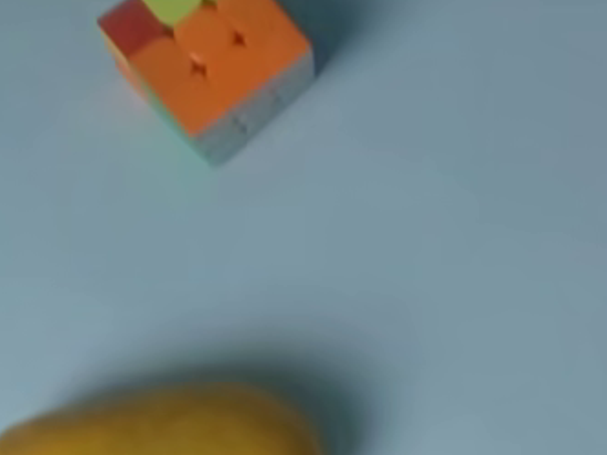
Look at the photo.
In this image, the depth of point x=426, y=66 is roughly 0.440m.
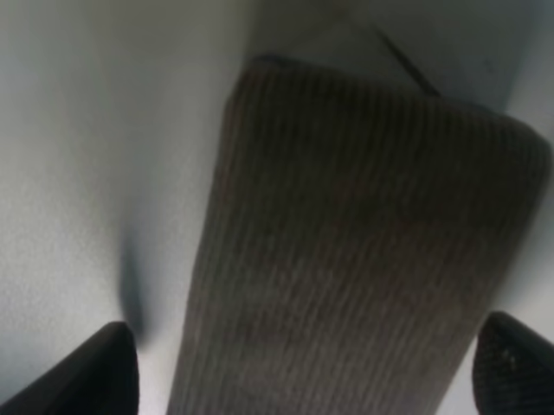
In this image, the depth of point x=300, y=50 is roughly 0.096m.
